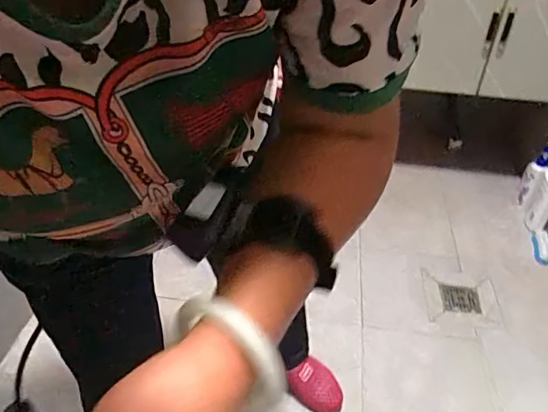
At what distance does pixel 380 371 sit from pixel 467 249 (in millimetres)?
555

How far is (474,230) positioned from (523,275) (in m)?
0.202

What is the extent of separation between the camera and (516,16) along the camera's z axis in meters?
1.321

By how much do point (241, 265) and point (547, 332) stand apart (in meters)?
1.348

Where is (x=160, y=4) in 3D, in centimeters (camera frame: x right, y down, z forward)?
(-5.2, -9.2, 22.1)

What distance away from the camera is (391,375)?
1.240 meters

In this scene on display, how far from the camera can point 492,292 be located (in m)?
1.445

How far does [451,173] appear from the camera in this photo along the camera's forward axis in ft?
5.811

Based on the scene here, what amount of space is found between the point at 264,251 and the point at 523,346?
49.91 inches

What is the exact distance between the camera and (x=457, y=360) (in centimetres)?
128.1

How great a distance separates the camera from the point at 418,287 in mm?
1476

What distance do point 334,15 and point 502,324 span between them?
133.2 cm

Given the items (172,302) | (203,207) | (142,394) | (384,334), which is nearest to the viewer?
(142,394)

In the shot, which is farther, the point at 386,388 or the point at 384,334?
the point at 384,334

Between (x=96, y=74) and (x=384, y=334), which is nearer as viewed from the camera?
(x=96, y=74)

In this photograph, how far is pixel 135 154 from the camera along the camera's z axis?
0.253m

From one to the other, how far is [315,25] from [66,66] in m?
0.129

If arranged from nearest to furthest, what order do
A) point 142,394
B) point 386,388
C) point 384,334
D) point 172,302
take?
point 142,394
point 172,302
point 386,388
point 384,334

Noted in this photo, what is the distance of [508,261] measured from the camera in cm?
152.4

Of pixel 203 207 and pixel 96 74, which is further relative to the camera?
pixel 203 207

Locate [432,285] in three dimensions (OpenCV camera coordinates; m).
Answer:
(0.485, 0.243, 1.487)

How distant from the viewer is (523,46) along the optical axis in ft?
4.397

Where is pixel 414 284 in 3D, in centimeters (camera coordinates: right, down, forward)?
(42.8, 23.7, 148.3)
